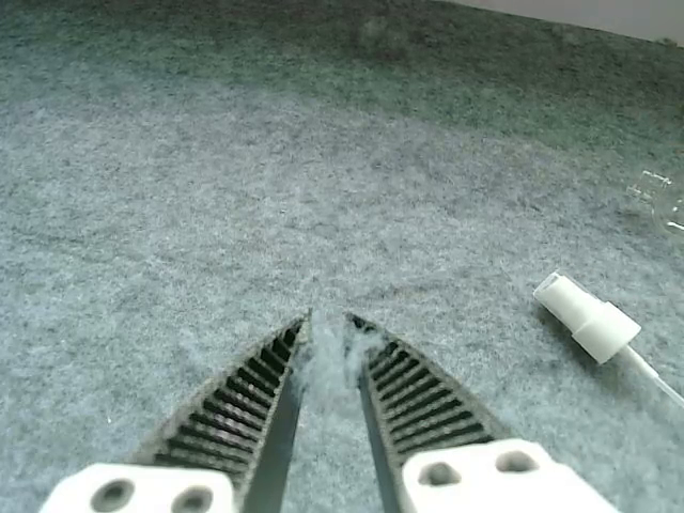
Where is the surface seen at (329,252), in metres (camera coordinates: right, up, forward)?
(-0.007, 0.000, 0.251)

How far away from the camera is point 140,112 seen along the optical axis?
1.016 ft

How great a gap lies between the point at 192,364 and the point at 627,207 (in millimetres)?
271

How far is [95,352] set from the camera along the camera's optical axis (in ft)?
0.67

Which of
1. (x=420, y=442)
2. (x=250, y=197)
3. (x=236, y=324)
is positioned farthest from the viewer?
(x=250, y=197)

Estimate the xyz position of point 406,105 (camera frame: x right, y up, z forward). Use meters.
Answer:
(0.046, 0.107, 0.348)

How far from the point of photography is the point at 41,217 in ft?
0.81

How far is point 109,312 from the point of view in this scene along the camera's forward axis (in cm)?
21.5

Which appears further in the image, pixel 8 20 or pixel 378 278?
pixel 8 20

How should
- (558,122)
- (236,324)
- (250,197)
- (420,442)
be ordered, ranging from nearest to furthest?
1. (420,442)
2. (236,324)
3. (250,197)
4. (558,122)

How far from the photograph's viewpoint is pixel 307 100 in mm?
338

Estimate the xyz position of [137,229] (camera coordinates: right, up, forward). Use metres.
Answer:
(-0.105, 0.012, 0.248)

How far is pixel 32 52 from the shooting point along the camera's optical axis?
1.126ft

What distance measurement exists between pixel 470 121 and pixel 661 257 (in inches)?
5.85

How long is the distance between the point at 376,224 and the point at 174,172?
12.0 cm

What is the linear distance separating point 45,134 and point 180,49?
0.12 m

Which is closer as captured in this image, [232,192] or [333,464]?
[333,464]

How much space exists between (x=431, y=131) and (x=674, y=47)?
303 mm

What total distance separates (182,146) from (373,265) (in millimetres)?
141

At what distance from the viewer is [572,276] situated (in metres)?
0.26

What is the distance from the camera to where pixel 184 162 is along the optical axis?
0.28 m

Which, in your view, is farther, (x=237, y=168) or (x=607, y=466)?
(x=237, y=168)

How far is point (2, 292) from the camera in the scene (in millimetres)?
216
